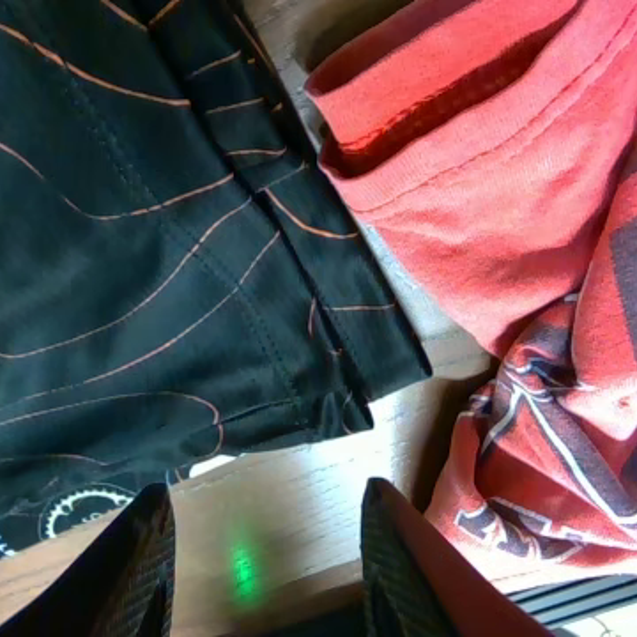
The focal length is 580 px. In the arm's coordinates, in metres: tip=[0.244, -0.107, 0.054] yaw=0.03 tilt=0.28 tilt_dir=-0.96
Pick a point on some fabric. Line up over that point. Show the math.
Fabric: pixel (613, 230)
Going straight down, the gripper lands at: (224, 296)
Error right in the image ≈ 0.090 m
Error up in the image ≈ 0.020 m
Image right, in the arm's axes = (cos(yaw), sin(yaw)) = (cos(0.03), sin(0.03)) = (1.000, 0.030)
Image up, in the arm's axes = (-sin(yaw), cos(yaw)) = (-0.030, 1.000)
Move = error right · image right + error up · image up = 0.090 · (1.000, 0.030) + 0.020 · (-0.030, 1.000) = (0.089, 0.023) m
New position = tip + move = (0.244, -0.107) + (0.089, 0.023) = (0.333, -0.084) m
Length of the move = √(0.089² + 0.023²) = 0.092 m
Lined up before the move (within 0.02 m)? 0.092 ≥ 0.02, so no
